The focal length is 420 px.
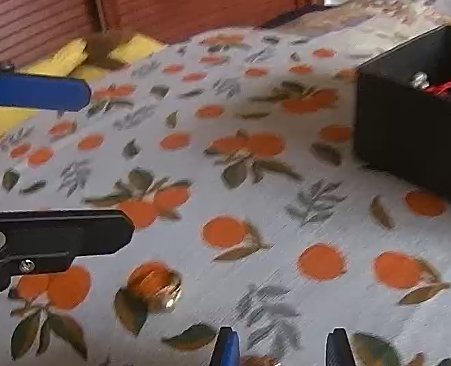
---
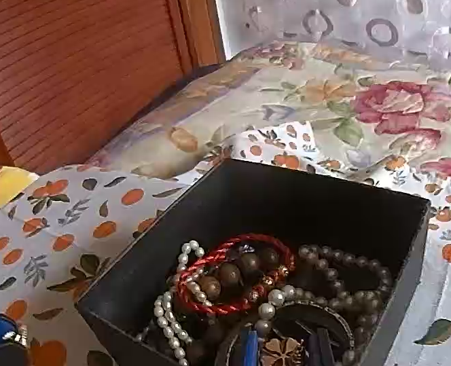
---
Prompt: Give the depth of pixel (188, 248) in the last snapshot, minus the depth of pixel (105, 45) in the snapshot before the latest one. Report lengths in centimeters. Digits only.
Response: -36.7

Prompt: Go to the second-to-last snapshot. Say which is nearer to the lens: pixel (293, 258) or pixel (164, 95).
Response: pixel (293, 258)

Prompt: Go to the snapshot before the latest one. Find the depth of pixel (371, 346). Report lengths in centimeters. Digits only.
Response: 14.0

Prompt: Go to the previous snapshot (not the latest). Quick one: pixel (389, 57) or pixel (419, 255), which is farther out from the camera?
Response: pixel (389, 57)

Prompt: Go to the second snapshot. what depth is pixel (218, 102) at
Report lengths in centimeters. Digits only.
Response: 106.5

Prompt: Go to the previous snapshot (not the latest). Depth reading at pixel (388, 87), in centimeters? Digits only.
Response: 18.9

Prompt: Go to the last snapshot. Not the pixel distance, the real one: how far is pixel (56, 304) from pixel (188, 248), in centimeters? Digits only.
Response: 11.1

